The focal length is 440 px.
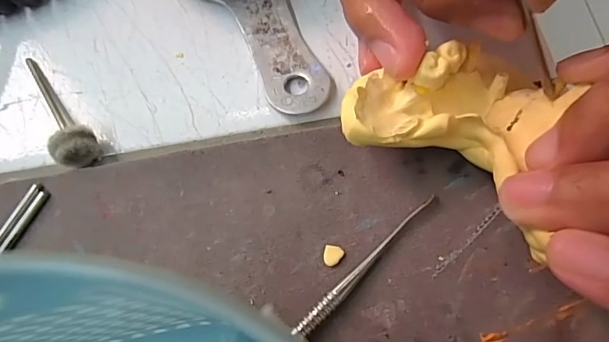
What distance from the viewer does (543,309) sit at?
0.392 ft

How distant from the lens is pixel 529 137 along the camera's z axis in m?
0.116

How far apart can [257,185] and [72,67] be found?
0.076 m

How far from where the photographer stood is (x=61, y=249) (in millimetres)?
125

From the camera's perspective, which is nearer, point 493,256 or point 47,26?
point 493,256

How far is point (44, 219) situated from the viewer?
0.127 meters

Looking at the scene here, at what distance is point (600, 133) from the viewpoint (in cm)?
9.1

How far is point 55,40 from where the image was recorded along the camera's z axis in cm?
14.9

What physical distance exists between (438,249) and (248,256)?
0.054 m

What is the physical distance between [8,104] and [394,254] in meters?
0.131

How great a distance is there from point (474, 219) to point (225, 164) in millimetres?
75

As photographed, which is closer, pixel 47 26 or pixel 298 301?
pixel 298 301

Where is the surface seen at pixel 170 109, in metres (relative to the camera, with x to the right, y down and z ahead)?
(-0.043, -0.020, 0.142)

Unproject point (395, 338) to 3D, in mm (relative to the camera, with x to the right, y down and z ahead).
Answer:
(24, 45, 117)

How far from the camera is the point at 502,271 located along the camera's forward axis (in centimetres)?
12.3

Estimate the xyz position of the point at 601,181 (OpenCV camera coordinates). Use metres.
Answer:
(0.059, 0.002, 0.087)

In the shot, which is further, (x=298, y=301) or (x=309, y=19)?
(x=309, y=19)

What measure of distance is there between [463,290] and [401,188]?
0.109 feet

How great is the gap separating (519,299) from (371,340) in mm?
43

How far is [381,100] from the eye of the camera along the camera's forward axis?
12.0 cm

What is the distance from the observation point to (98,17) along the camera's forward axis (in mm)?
153
